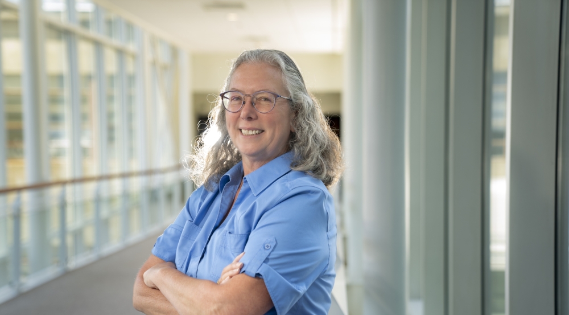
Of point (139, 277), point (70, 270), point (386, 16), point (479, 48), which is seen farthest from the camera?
point (70, 270)

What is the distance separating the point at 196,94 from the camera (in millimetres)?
15812

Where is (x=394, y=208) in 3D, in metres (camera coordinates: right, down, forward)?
(0.66, 0.31, 3.00)

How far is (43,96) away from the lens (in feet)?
24.5

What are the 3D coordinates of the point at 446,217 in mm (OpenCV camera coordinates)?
(970, 358, 2973)

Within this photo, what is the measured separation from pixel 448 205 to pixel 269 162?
1.59 m

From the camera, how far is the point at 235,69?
1.86 meters

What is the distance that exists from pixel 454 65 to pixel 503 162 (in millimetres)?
533

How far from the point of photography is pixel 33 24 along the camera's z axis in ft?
23.6

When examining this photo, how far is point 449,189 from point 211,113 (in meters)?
1.27

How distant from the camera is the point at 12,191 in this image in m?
5.41

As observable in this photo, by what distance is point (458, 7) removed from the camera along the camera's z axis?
242cm

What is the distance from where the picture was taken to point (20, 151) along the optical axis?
24.0 feet

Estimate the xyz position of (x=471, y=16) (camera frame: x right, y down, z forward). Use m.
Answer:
(0.92, -0.69, 2.43)

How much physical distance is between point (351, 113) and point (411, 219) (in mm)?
2544

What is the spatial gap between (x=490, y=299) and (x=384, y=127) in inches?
44.2

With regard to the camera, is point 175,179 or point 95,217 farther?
point 175,179

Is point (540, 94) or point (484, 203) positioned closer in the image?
point (540, 94)

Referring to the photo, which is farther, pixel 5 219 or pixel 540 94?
pixel 5 219

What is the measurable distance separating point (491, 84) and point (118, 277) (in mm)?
5173

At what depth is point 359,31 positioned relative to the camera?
6.12 m

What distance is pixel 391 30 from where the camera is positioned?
2.96 m

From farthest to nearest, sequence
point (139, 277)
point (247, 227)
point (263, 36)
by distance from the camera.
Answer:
point (263, 36), point (139, 277), point (247, 227)
